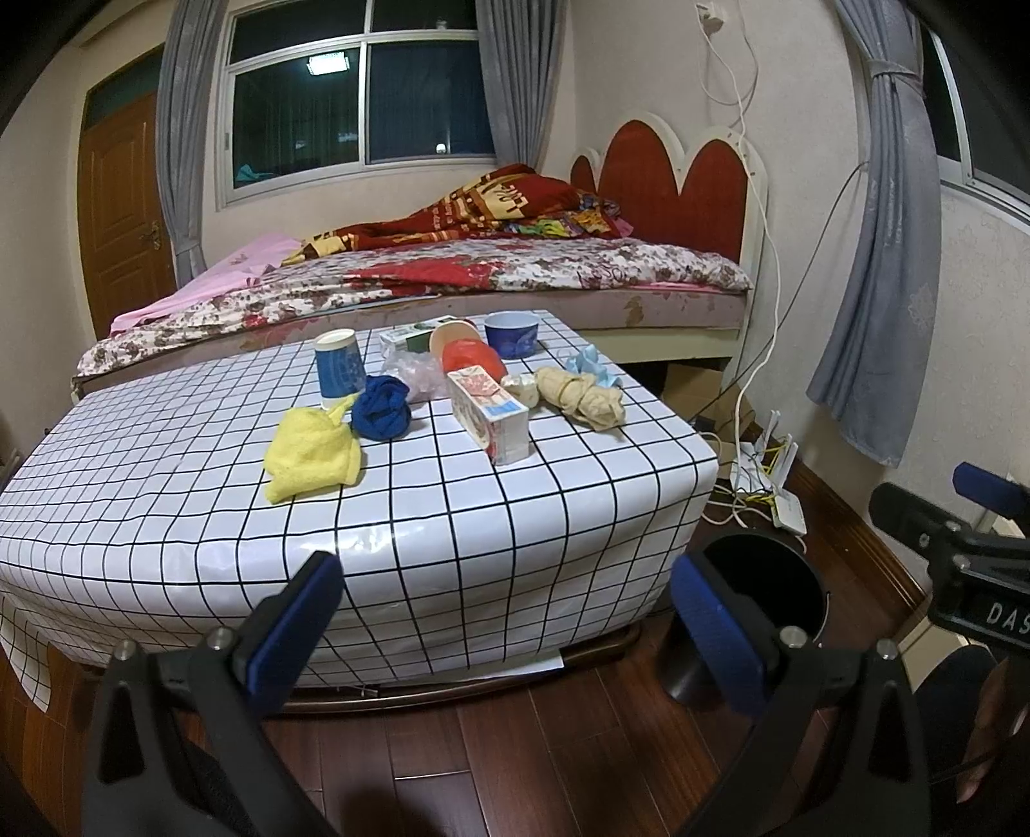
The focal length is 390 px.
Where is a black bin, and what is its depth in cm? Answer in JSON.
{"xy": [756, 564], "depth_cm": 52.1}
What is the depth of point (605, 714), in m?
0.497
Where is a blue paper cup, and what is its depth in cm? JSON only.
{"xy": [509, 329], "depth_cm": 51.4}
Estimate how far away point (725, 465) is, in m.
0.944
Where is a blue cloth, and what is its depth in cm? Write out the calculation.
Pixel: (380, 414)
Edge pixels: (381, 376), (381, 440)
Apparent size = 440 - 376 = 64 px
Real size ~ 6.3 cm
Depth = focal length * real size / apparent size = 390 * 6.3 / 64 = 38.4 cm
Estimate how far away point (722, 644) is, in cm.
7.3
